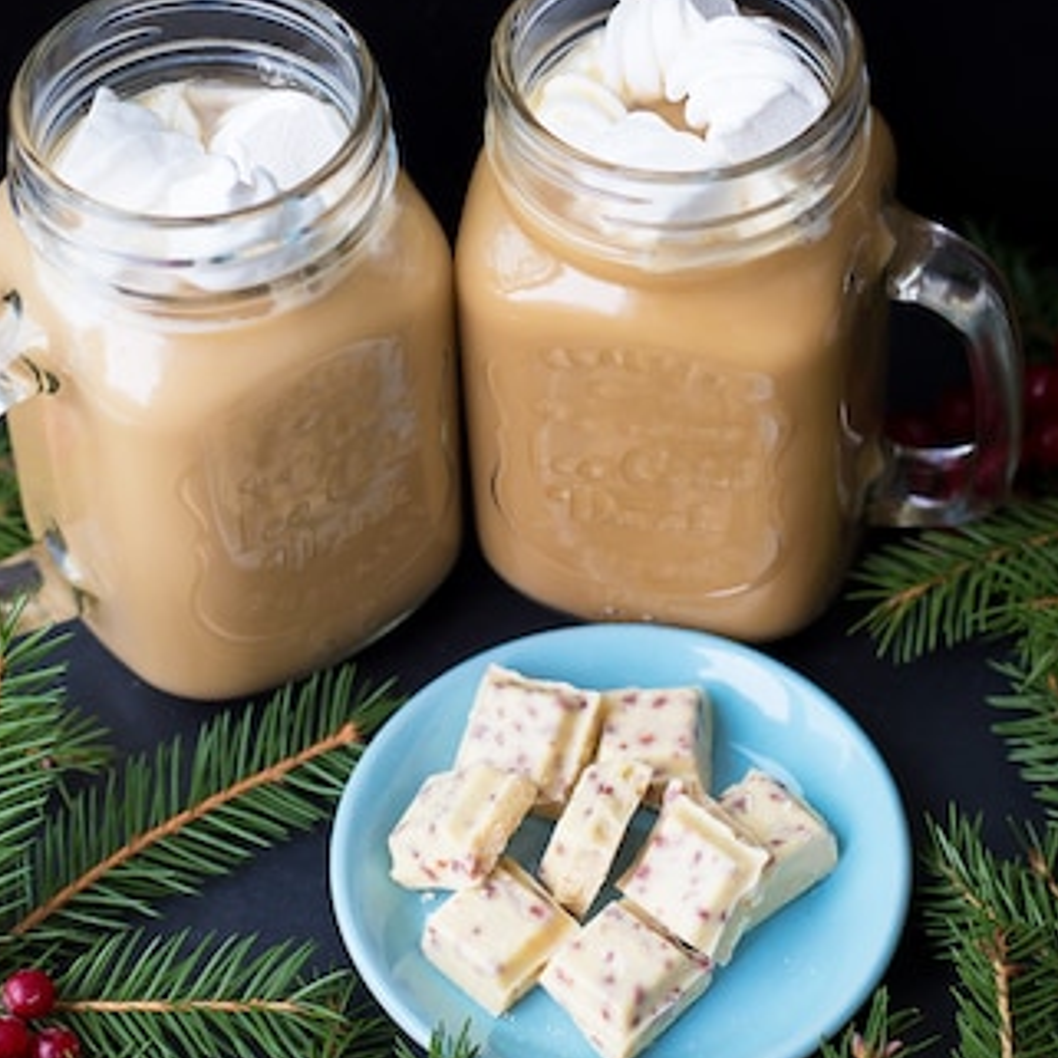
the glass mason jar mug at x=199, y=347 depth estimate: 82.9 cm.
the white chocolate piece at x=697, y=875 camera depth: 82.9 cm.
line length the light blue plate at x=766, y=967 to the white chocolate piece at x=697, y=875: 2.4 cm.
